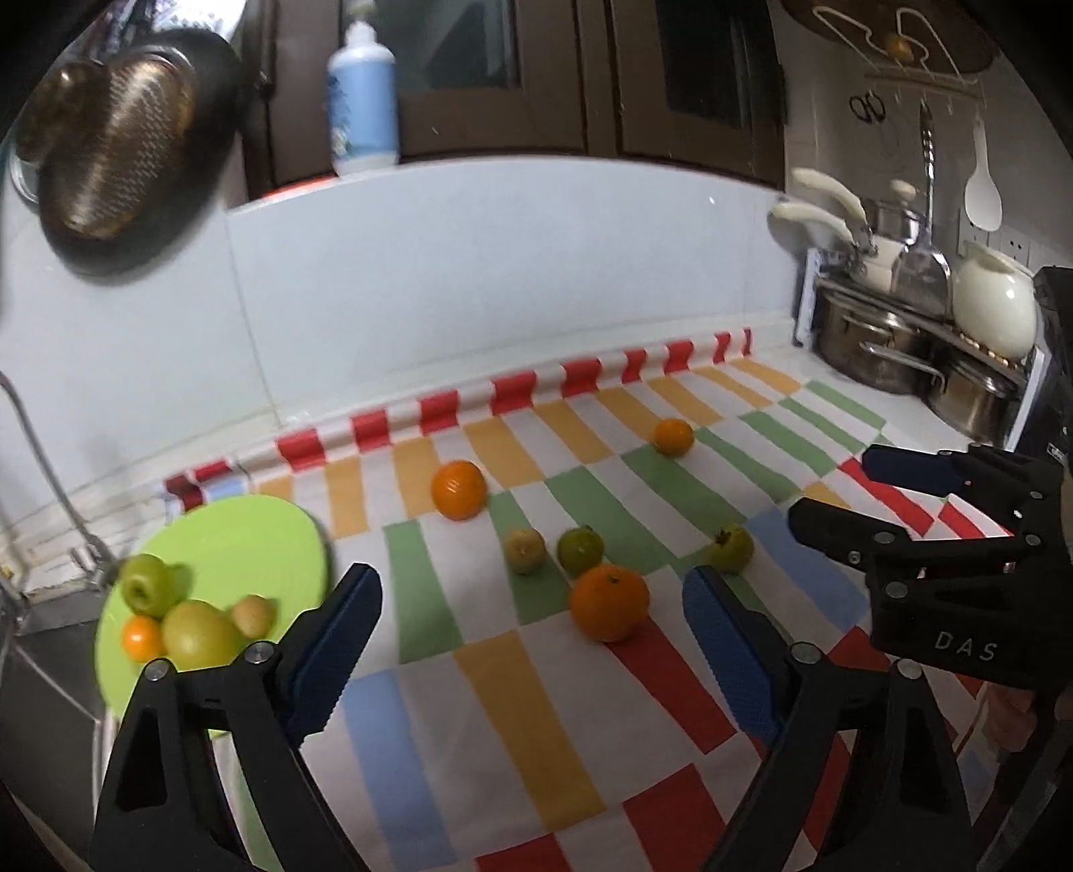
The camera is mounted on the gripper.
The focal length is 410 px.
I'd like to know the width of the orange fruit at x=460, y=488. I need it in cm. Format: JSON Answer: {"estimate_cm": 3.9}
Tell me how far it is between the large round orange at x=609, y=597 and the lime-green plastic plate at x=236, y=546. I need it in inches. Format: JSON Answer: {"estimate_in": 11.0}
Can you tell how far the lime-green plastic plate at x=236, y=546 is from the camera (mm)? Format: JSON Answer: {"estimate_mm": 259}
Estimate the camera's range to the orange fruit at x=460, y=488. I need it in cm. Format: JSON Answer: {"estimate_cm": 27.2}
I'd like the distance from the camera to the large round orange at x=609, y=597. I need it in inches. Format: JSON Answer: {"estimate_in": 7.5}
